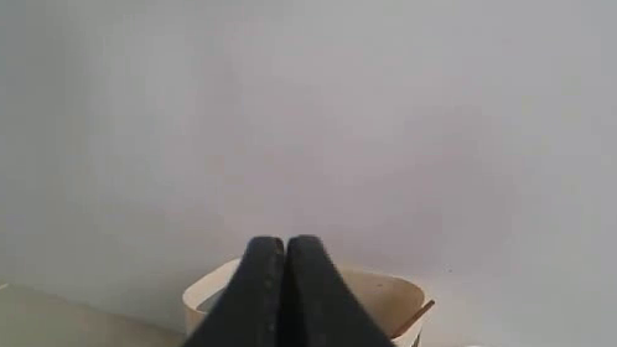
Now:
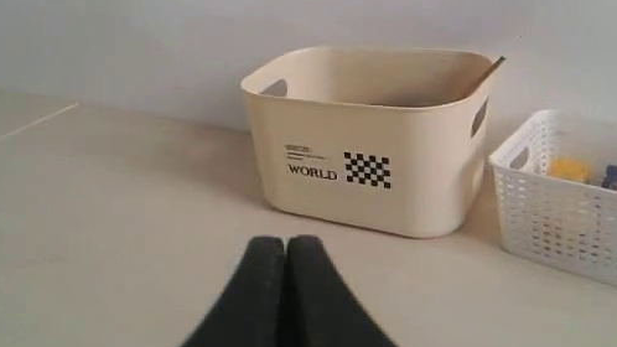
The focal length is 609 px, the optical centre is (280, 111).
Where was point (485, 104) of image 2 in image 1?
[416, 341]
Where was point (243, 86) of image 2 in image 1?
[184, 298]
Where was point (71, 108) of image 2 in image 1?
[0, 289]
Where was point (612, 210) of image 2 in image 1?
out of view
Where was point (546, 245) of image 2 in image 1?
out of view
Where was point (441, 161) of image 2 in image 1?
out of view
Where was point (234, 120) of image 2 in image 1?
[170, 319]
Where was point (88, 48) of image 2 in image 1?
[30, 229]
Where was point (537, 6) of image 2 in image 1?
[464, 245]
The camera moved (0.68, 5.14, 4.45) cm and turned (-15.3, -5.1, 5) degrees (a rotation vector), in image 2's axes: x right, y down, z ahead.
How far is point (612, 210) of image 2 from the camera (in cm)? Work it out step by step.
Match in image 1: out of view, so can't triangulate
Estimated depth ≈ 48.9 cm
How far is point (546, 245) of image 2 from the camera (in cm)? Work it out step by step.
Match in image 1: out of view, so can't triangulate
Estimated depth ≈ 54.2 cm
